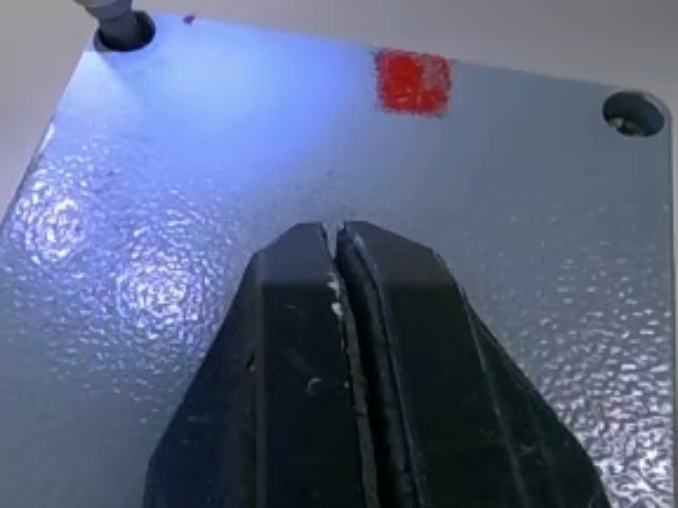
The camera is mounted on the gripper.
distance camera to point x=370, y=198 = 10.5 cm
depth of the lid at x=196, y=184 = 10.5 cm
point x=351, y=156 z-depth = 10.9 cm
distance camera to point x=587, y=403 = 9.4 cm
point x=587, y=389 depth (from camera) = 9.5 cm
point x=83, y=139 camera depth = 10.7 cm
